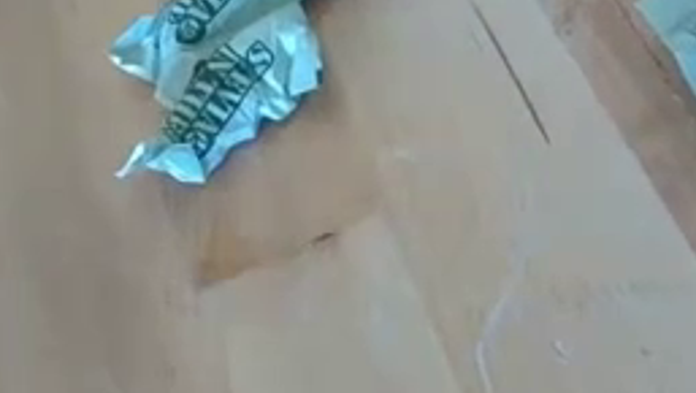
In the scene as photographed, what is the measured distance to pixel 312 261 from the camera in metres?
0.18

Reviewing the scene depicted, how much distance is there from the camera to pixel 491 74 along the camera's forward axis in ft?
0.63

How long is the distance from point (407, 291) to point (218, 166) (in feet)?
0.17

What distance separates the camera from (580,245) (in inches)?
6.83

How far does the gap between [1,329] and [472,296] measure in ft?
0.35

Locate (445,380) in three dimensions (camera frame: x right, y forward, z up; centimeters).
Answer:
(1.7, 16.8, -3.4)

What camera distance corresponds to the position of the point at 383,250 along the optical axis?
0.18 metres

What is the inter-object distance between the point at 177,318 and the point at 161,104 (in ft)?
0.18

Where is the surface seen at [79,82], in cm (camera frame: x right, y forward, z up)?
(-6.8, 22.0, 2.9)

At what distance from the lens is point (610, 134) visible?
7.15 inches

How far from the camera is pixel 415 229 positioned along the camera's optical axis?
0.598ft

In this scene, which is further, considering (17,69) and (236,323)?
(17,69)

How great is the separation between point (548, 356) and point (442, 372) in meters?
0.02

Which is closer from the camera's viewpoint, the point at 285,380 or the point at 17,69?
the point at 285,380

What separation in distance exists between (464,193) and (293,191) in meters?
0.04

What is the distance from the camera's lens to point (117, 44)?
210 mm

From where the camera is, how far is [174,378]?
0.18 meters

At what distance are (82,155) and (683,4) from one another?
12.9cm

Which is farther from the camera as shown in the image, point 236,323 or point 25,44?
point 25,44

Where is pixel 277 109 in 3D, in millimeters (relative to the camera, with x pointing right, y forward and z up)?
(-16, 197, 19)

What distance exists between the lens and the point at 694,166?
0.17 m
